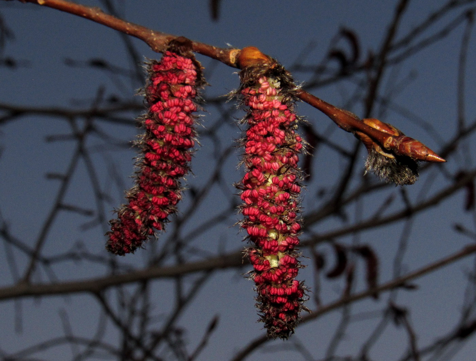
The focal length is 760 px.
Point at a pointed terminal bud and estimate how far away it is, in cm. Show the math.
Pixel: (414, 149)
Endpoints: (392, 141), (445, 161)
Size in the image = sqrt((445 - 392)^2 + (161 - 141)^2) = 57 px
True size ≈ 1.0 cm
Depth = focal length * true size / size in the image = 760 * 1.0 / 57 = 13.3 cm
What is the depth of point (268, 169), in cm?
13.9
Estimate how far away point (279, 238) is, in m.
0.14
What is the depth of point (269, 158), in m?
0.14
